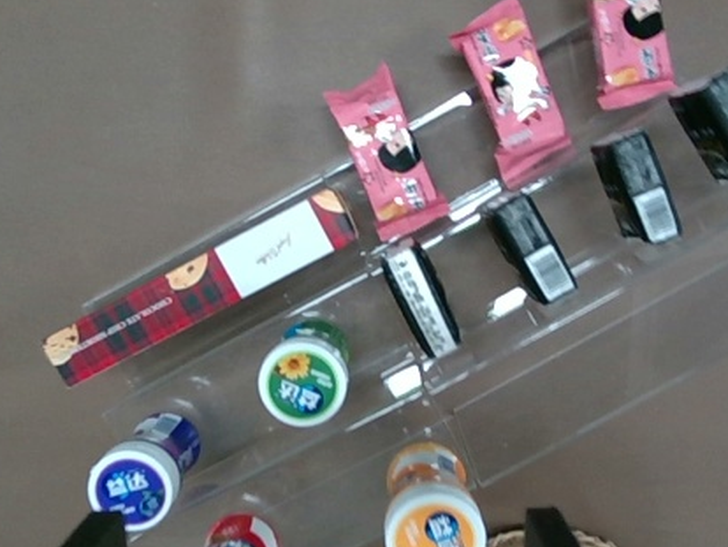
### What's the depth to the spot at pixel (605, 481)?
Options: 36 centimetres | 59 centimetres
59 centimetres

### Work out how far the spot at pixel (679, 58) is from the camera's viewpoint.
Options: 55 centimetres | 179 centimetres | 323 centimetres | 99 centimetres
55 centimetres

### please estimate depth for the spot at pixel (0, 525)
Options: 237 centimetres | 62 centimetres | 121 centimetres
62 centimetres

